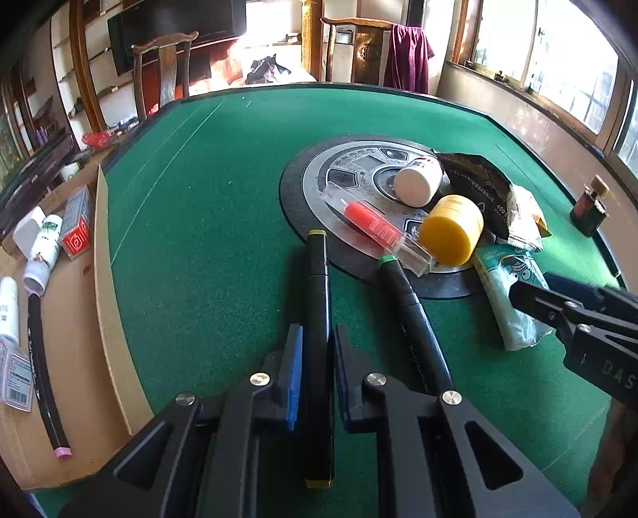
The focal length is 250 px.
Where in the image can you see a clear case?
(375, 227)

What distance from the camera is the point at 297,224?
0.584 feet

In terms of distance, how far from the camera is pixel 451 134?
318 millimetres

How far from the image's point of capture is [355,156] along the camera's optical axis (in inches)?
9.39

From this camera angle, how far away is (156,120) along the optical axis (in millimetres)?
354

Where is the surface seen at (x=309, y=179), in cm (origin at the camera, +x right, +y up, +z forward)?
(-0.7, 8.0, 21.1)

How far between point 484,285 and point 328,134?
24.3cm

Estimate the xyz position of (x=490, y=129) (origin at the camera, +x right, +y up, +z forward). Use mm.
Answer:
(395, 317, 391)

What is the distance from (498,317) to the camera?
0.130 m

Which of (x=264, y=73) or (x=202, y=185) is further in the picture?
(x=264, y=73)

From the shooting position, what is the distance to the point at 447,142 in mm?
294

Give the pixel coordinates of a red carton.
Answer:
(75,221)

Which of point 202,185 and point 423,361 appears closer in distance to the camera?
point 423,361

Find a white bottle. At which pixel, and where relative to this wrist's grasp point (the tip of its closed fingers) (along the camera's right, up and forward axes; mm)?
[417, 181], offset (77, 102, 41)

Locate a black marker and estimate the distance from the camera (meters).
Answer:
(316,318), 0.123 meters

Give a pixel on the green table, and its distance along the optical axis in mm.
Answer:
[207,207], 190 mm

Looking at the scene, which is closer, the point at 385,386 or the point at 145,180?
the point at 385,386

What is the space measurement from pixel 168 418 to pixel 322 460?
6.5cm

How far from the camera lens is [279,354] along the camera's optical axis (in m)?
0.098

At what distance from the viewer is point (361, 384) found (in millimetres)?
77

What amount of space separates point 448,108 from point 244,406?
0.661 m

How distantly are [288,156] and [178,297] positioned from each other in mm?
178

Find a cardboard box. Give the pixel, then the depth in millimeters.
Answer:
(107,287), 133 millimeters
